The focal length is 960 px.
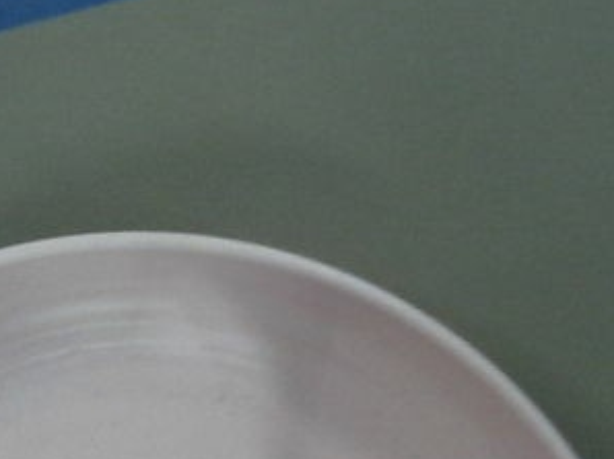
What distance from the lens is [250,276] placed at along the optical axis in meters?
0.17

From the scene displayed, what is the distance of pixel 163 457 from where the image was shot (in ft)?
0.61

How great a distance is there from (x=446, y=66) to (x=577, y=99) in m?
0.03

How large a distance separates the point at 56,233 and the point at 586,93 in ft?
0.37

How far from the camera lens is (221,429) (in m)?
0.19

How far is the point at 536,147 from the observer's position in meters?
0.20

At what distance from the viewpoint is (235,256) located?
17.2 centimetres

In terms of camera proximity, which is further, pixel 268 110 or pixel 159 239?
pixel 268 110

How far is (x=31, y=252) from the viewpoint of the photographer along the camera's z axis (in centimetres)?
16.8

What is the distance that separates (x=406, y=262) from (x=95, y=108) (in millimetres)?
72

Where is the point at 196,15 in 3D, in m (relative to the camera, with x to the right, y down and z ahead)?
(-0.023, -0.045, 0.201)

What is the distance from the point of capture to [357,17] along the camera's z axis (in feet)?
0.67

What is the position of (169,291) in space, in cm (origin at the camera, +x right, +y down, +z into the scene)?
(-2.5, 1.1, 17.7)

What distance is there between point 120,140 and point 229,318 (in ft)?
0.15

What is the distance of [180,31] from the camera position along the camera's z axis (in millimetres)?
201

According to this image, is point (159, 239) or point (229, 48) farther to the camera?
point (229, 48)

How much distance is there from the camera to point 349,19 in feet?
0.67

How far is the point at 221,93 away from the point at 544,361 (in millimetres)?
87

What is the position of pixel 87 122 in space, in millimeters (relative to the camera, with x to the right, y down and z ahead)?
(-45, -22, 199)

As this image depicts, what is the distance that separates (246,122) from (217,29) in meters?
0.02
